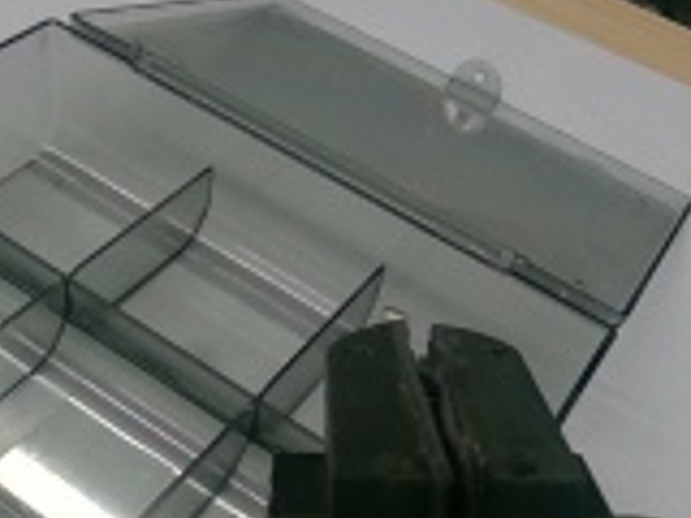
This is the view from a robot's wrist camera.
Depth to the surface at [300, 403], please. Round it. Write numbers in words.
twenty-four centimetres
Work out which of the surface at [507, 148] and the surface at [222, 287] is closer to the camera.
the surface at [222, 287]
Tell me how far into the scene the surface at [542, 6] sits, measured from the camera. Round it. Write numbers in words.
forty-eight centimetres
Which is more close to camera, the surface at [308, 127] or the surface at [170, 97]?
the surface at [170, 97]
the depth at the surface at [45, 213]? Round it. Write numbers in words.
twenty-eight centimetres
